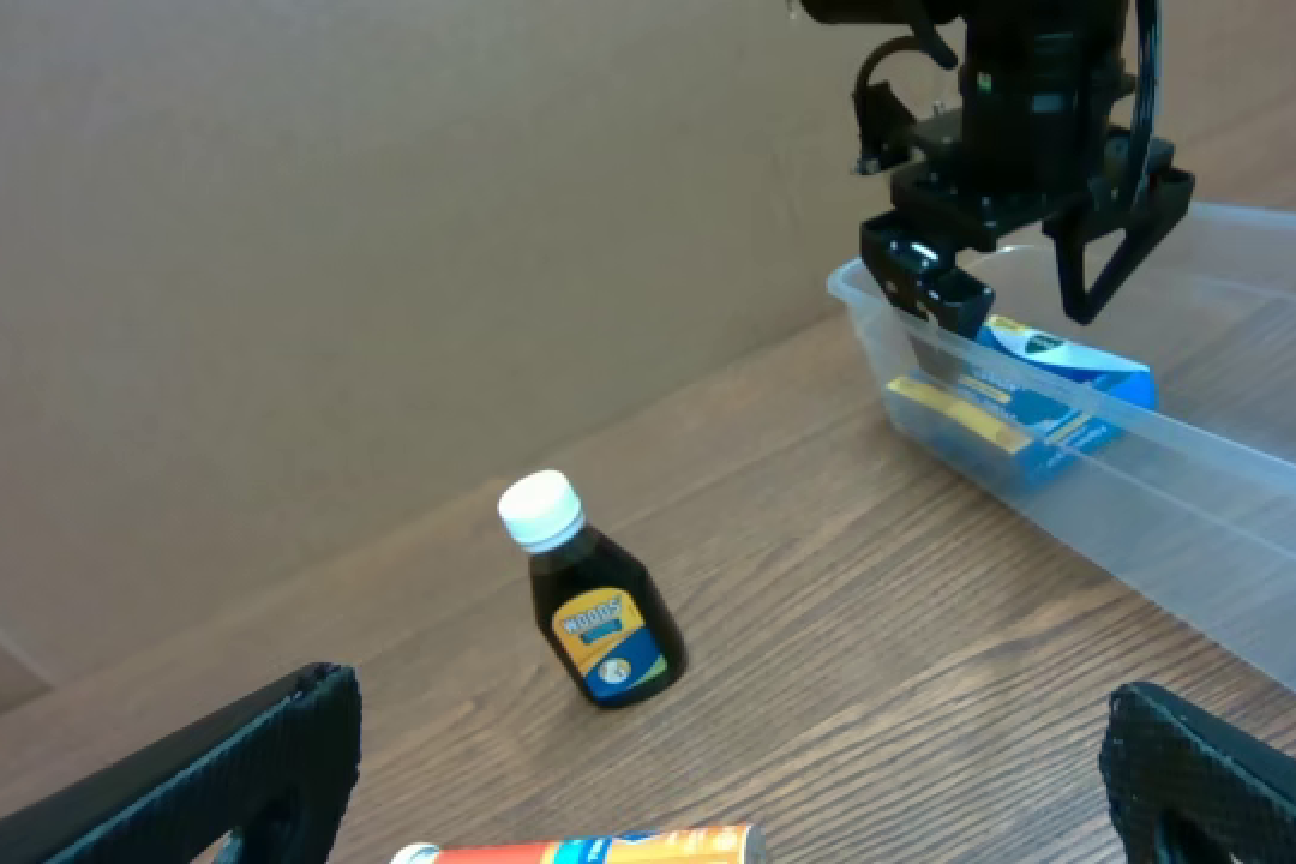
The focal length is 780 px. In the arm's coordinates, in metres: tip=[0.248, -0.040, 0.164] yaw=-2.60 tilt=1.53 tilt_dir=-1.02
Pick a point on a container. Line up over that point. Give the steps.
Container: pixel (1280, 502)
Spot straight below the gripper: below the picture
Error right in the picture ~ 0.123 m
Error up in the picture ~ 0.102 m
Picture right, in the arm's axes = (cos(yaw), sin(yaw)) = (cos(-2.60), sin(-2.60)) = (-0.857, -0.516)
Picture up, in the arm's axes = (-sin(yaw), cos(yaw)) = (0.516, -0.857)
Move = error right * picture right + error up * picture up = 0.123 * (-0.857, -0.516) + 0.102 * (0.516, -0.857) = (-0.053, -0.151) m
Target = tip + move = (0.248, -0.040) + (-0.053, -0.151) = (0.195, -0.191) m
Length of the move = sqrt((-0.053)**2 + (-0.151)**2) = 0.160 m
Lined up before moving (within 0.02 m)? 0.160 >= 0.02, so no
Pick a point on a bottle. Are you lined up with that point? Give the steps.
Bottle: pixel (608, 625)
Spot straight below the gripper: below the picture
Error right in the picture ~ -0.098 m
Error up in the picture ~ 0.180 m
Picture right, in the arm's axes = (cos(yaw), sin(yaw)) = (cos(-2.60), sin(-2.60)) = (-0.857, -0.516)
Picture up, in the arm's axes = (-sin(yaw), cos(yaw)) = (0.516, -0.857)
Move = error right * picture right + error up * picture up = -0.098 * (-0.857, -0.516) + 0.180 * (0.516, -0.857) = (0.177, -0.104) m
Target = tip + move = (0.248, -0.040) + (0.177, -0.104) = (0.425, -0.144) m
Length of the move = sqrt(0.177**2 + (-0.104)**2) = 0.205 m
Lined up (within 0.02 m)? 0.205 >= 0.02, so no
